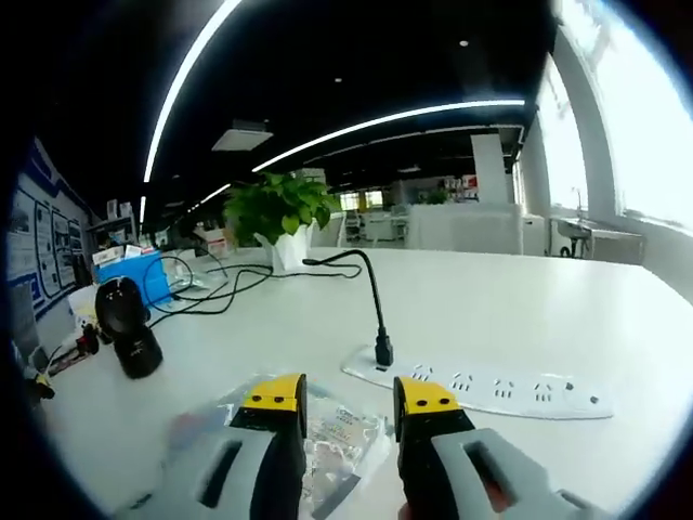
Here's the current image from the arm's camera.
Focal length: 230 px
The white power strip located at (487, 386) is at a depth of 17cm.
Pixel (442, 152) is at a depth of 482cm.
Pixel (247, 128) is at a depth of 289cm.
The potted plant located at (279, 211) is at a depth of 60cm.
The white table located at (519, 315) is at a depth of 27cm.
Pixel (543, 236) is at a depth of 185cm.
